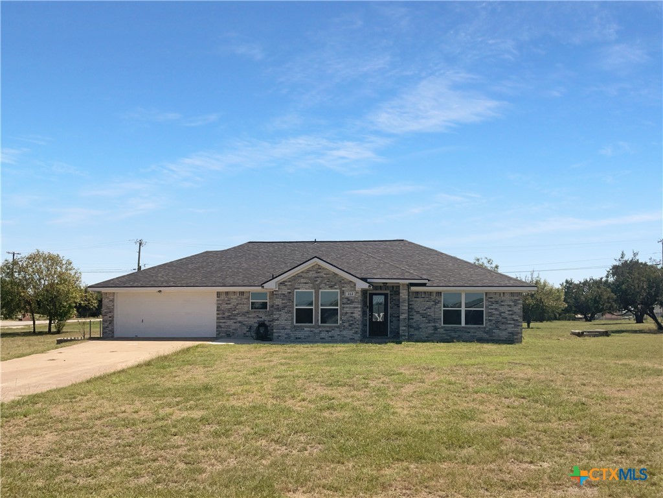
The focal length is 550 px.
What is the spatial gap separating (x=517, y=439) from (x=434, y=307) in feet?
55.0

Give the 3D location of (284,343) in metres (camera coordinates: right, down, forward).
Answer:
(-1.94, 3.89, 22.61)

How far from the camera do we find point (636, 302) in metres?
42.2

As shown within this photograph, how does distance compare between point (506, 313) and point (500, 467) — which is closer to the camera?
point (500, 467)

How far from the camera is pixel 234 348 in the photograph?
793 inches

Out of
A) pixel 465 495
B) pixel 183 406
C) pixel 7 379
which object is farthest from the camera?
pixel 7 379

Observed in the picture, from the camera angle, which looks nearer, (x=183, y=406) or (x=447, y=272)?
(x=183, y=406)

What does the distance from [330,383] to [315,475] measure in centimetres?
529

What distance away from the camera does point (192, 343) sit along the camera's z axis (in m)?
22.1

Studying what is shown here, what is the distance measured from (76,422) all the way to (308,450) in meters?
4.33

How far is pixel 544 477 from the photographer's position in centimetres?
703

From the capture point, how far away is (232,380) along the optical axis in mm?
12969

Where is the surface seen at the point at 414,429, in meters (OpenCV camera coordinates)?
(1.33, 2.90, 8.80)

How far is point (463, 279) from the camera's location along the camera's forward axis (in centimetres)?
2519

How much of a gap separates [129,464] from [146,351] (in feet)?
42.8

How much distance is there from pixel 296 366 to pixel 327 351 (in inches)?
153

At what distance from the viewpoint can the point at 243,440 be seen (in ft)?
27.7

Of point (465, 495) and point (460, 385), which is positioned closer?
point (465, 495)

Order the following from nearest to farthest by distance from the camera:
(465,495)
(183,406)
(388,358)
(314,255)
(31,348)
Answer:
1. (465,495)
2. (183,406)
3. (388,358)
4. (31,348)
5. (314,255)

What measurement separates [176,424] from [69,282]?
1259 inches

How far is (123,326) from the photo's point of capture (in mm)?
26844

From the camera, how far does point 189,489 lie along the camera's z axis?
6.72 m

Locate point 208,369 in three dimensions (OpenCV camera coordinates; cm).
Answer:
(-334, 327, 1492)
